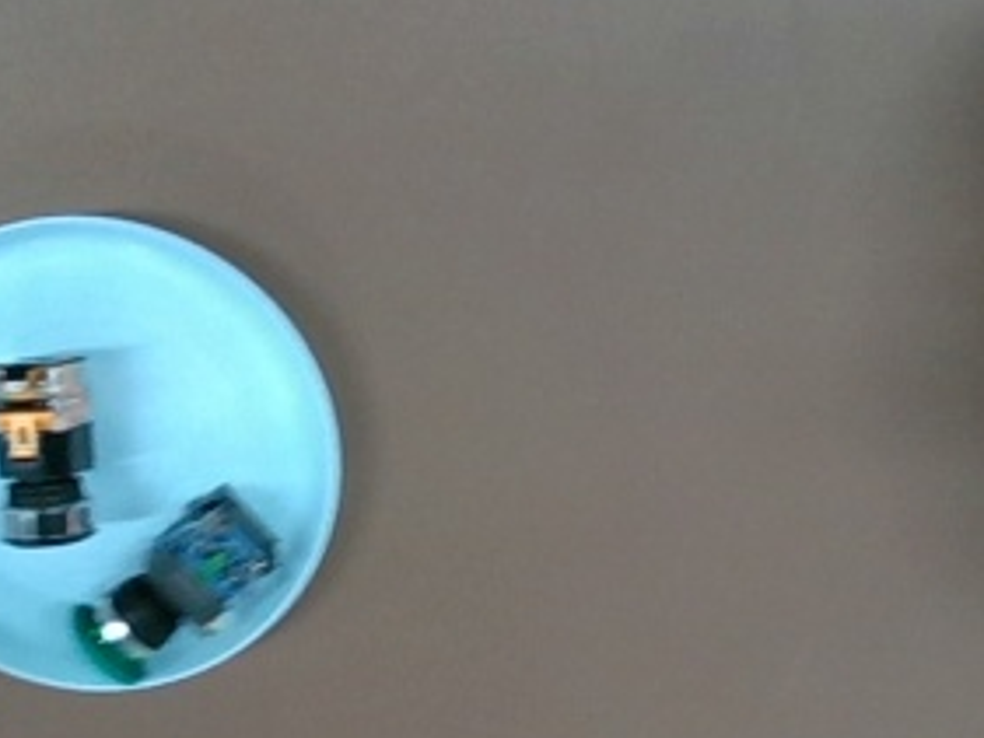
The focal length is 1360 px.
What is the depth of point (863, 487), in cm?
52.1
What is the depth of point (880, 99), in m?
0.476
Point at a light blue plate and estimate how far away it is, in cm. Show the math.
Pixel: (211, 396)
Endpoints: (91, 218), (91, 690)
Span in pixels = 690 - 218 = 472 px
Actual span ≈ 18.2 cm
Distance = focal length * actual span / span in pixels = 1360 * 18.2 / 472 = 52.4 cm
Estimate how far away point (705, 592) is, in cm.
53.5
